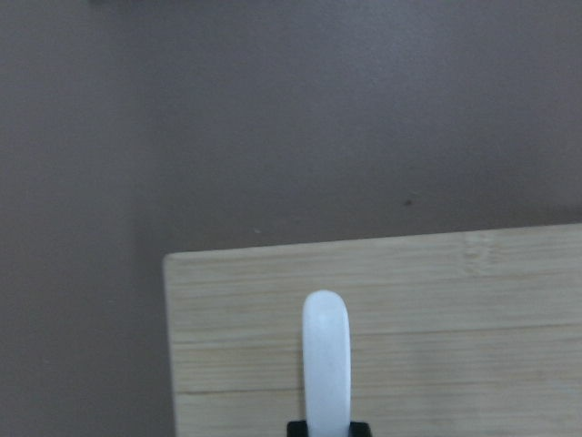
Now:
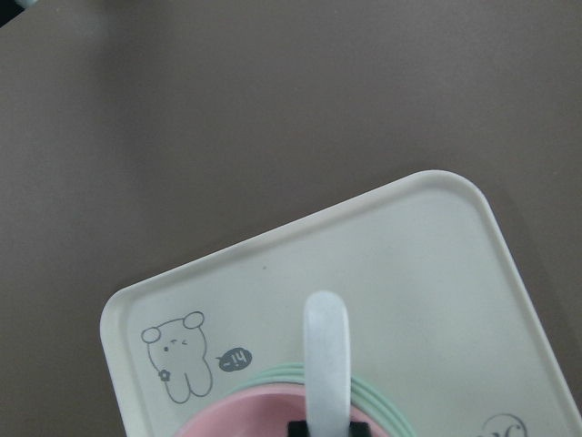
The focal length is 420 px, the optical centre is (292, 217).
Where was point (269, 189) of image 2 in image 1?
out of view
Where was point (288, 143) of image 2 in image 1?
out of view
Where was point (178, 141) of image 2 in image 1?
out of view
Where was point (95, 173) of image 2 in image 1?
out of view
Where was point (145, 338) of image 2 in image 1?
out of view
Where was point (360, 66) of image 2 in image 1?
out of view
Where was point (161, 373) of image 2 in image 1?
out of view
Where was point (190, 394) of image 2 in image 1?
out of view
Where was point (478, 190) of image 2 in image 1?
out of view
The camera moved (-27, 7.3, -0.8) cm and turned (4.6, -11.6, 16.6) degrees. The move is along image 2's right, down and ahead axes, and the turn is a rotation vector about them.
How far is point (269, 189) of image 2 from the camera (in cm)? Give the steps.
Match in image 1: out of view, so can't triangulate
Depth by eye ≈ 31.5 cm
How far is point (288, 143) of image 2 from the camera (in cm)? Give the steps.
Match in image 1: out of view, so can't triangulate
Depth by eye ≈ 31.3 cm
